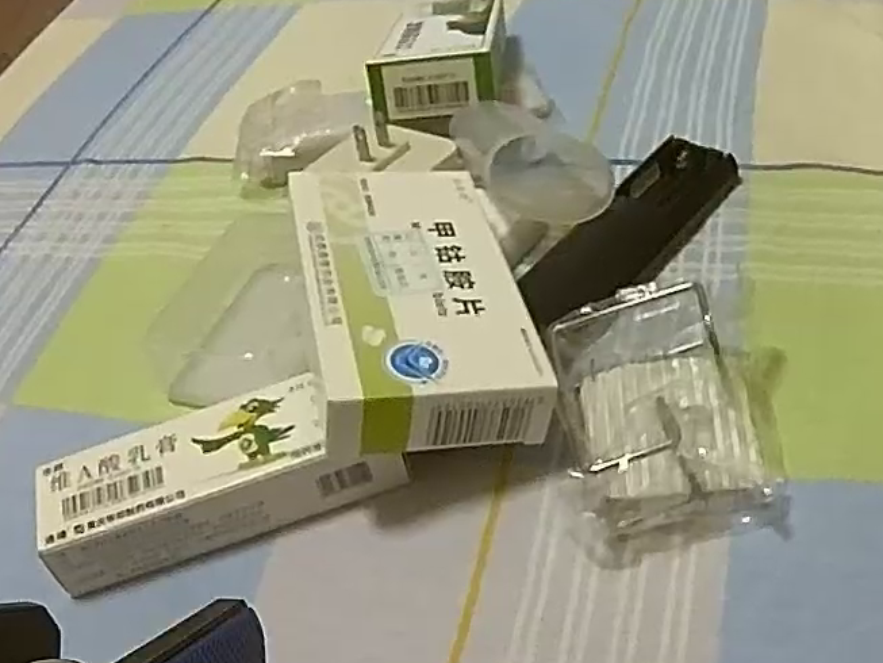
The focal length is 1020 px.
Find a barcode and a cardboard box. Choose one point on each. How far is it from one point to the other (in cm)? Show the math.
Barcode: at (123, 487), depth ≈ 30.0 cm
Cardboard box: at (432, 352), depth ≈ 30.4 cm
Difference in the image plane ≈ 11.0 cm
Depth difference = 30.4 − 30.0 = 0.4 cm
Total distance = √(difference in the image plane² + depth difference²) = √(11.0² + 0.4²) = 11.0 cm
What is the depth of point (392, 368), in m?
0.295
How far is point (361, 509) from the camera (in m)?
0.322
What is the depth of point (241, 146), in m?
0.460
